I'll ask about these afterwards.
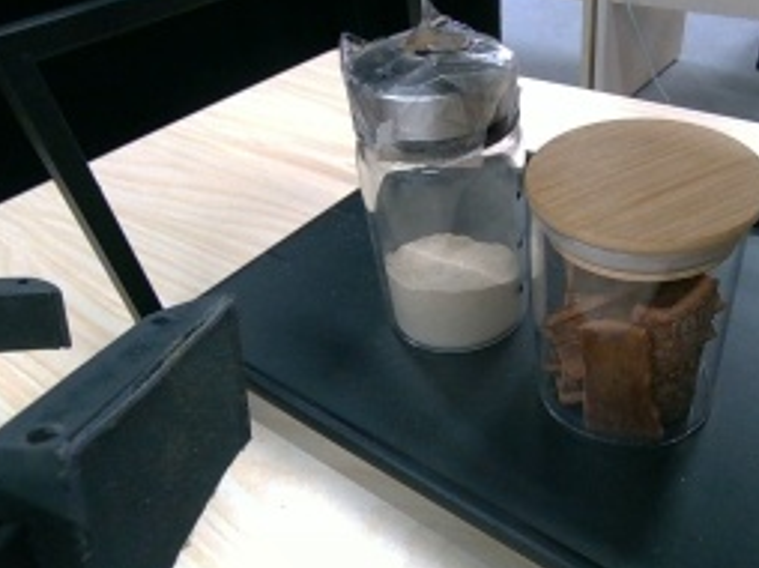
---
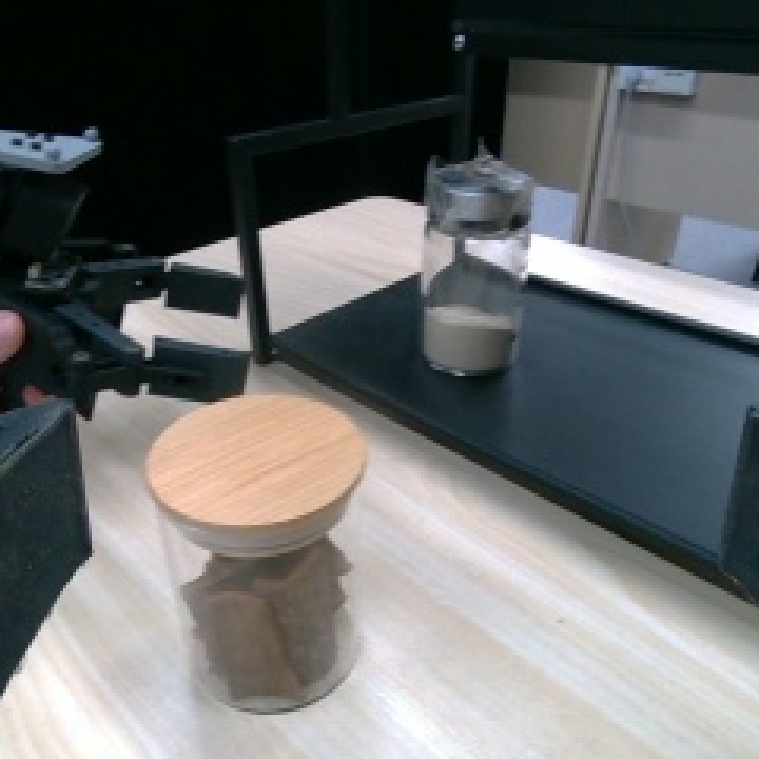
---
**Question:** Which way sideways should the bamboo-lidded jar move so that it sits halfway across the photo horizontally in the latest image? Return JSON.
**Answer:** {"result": "right"}

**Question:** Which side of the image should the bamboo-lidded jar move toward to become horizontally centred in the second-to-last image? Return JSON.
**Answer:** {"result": "left"}

